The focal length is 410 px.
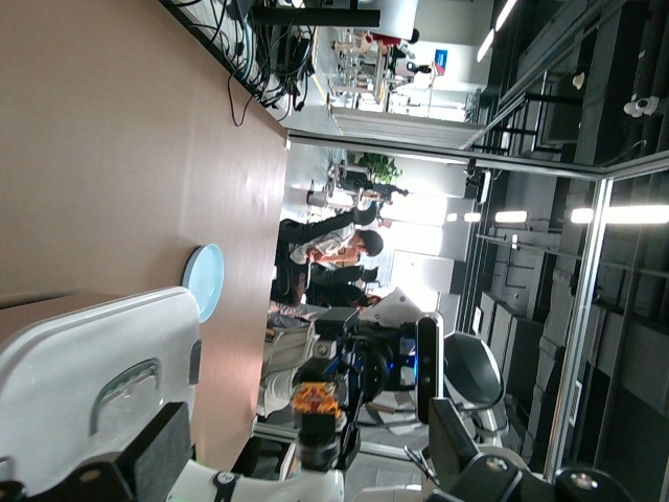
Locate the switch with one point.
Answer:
(320, 403)

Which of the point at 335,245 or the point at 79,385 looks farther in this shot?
the point at 335,245

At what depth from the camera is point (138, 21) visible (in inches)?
23.73

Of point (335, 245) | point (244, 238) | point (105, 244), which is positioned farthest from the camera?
point (335, 245)

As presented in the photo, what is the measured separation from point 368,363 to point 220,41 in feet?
2.455

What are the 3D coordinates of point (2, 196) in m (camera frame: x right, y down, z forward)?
(-0.359, -0.063, 0.430)

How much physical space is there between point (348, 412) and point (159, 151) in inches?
21.99

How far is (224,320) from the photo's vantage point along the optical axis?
1155 mm

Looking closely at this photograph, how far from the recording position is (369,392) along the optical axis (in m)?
0.444

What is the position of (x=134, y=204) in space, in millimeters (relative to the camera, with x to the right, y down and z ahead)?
(-332, -83, 658)

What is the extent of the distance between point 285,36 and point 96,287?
93.2 cm

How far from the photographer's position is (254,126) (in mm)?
1169

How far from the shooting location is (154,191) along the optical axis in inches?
28.03

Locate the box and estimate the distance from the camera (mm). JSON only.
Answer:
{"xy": [93, 357], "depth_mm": 378}

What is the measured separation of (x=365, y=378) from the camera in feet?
1.474

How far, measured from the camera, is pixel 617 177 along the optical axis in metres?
1.309

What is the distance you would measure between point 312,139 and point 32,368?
1283 mm

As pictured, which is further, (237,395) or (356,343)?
(237,395)

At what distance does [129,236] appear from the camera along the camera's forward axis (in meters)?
0.658
